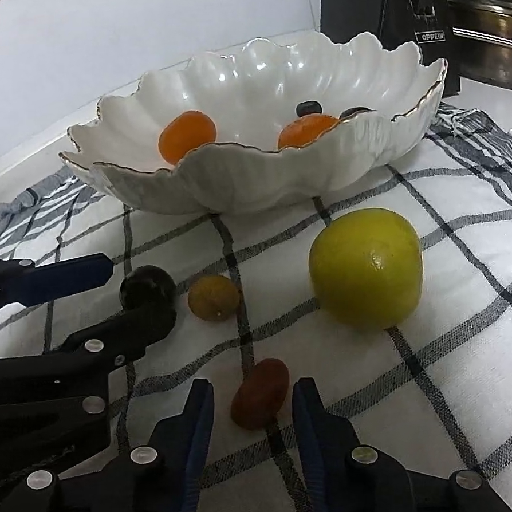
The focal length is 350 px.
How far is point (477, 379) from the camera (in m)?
0.117
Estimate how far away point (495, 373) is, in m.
0.116
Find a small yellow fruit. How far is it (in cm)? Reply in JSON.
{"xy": [366, 257], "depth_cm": 11.9}
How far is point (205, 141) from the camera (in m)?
0.240
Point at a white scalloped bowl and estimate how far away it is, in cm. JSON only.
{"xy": [248, 91], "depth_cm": 31.8}
